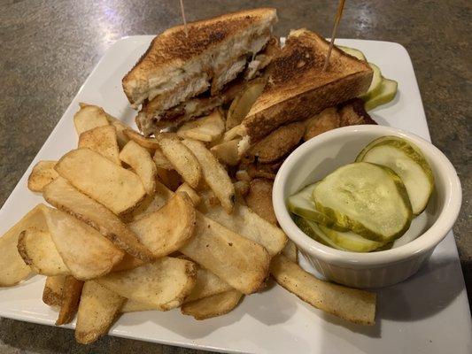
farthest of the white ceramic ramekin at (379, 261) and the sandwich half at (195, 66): sandwich half
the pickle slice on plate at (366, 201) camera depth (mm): 313
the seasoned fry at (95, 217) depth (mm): 323
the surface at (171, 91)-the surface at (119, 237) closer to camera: surface at (119, 237)
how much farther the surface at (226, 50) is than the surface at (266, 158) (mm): 86
